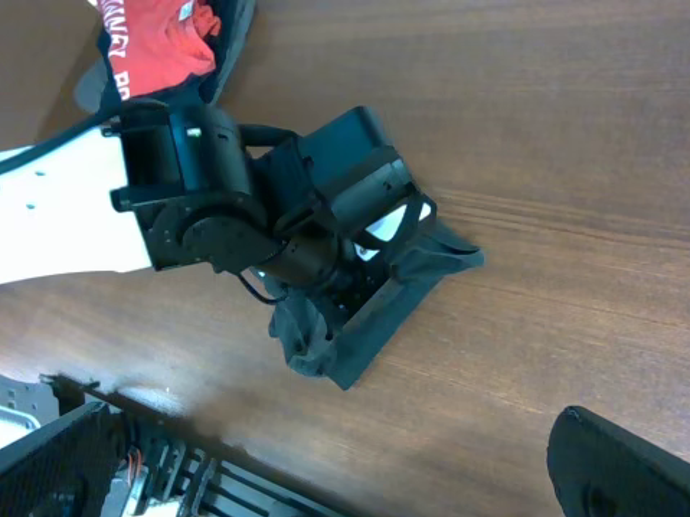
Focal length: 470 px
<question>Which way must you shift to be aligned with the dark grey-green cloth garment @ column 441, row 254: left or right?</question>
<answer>right</answer>
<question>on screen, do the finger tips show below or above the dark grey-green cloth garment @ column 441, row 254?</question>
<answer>below</answer>
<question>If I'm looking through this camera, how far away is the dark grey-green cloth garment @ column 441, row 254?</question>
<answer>approx. 49.0 centimetres</answer>
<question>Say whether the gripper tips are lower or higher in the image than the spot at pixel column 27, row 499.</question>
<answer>higher</answer>
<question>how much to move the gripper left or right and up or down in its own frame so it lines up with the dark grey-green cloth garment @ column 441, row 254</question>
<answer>11.1 centimetres to the right; 12.9 centimetres down</answer>
